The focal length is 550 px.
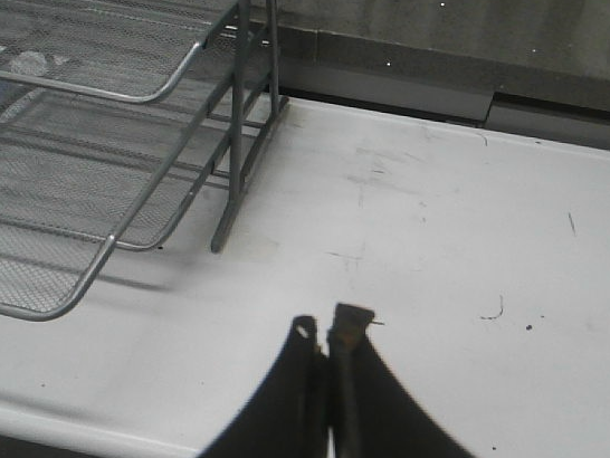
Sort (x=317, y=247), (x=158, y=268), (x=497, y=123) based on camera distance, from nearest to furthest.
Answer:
(x=158, y=268)
(x=317, y=247)
(x=497, y=123)

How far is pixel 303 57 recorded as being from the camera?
0.666m

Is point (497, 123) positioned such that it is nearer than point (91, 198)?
No

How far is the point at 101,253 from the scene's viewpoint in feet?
1.065

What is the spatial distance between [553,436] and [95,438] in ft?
1.013

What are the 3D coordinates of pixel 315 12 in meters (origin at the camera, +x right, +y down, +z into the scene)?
(0.013, -0.271, 0.682)

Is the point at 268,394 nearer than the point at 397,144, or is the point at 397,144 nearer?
the point at 268,394

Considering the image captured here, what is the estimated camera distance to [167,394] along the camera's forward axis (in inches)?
15.36

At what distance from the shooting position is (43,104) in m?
0.628

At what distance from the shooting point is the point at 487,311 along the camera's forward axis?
1.542ft

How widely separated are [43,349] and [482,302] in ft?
1.145

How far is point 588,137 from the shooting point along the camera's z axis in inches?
26.51

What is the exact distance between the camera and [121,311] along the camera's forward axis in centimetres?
43.9

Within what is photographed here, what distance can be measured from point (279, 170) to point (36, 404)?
0.320 metres

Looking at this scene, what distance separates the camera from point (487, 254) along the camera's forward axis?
0.522 m

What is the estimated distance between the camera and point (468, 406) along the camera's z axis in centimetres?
40.2

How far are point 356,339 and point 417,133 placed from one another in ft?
1.980

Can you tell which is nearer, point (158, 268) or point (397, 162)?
point (158, 268)

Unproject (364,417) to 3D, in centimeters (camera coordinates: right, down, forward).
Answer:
(0.8, 2.5, 7.6)

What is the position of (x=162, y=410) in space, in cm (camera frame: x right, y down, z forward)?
(-9.6, 12.2, 38.2)

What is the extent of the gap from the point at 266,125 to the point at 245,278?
21.6cm

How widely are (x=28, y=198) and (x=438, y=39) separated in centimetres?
48.3

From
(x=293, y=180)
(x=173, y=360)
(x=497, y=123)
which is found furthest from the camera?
(x=497, y=123)
